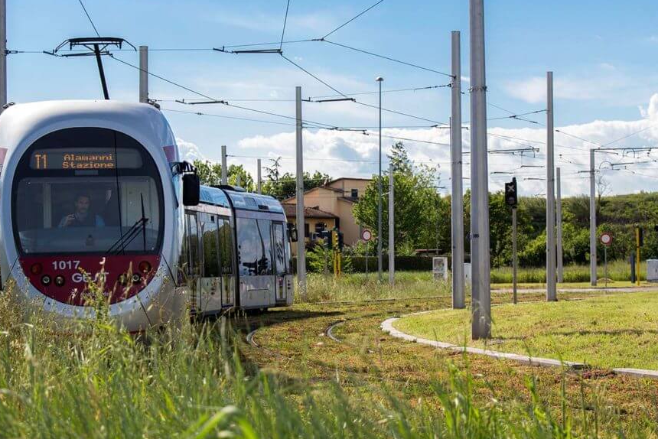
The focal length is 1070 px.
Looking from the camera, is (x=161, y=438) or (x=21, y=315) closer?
(x=161, y=438)

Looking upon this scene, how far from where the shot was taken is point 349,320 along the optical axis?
23235 millimetres

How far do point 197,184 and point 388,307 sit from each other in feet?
52.0

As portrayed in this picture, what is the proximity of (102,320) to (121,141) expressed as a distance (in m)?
8.05

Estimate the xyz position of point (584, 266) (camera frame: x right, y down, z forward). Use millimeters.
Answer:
(18794, 3465, 78766)

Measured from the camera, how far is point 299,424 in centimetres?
370

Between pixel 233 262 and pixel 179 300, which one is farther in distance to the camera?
pixel 233 262

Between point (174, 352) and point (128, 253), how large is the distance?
8157 mm

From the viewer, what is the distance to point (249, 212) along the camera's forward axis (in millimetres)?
25098

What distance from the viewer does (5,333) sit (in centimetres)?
603

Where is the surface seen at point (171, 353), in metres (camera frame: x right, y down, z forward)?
(-0.85, 0.73, 5.80)

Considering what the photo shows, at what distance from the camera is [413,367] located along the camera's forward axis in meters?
12.5

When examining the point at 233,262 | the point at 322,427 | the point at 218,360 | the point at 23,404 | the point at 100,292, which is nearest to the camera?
the point at 322,427

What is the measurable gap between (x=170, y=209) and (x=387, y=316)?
1163 cm

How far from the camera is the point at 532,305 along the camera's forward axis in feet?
72.8

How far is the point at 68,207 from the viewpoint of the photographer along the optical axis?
46.4 ft

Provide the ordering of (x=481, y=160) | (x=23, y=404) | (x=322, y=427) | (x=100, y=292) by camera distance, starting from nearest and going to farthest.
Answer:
(x=322, y=427) < (x=23, y=404) < (x=100, y=292) < (x=481, y=160)

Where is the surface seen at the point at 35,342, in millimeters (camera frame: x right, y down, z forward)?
(-1740, 728, 6354)

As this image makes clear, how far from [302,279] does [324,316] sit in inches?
350

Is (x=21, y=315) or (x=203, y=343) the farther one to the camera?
(x=21, y=315)

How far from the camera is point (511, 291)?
43592 millimetres

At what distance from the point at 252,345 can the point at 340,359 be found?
3678 millimetres

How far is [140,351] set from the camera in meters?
6.22
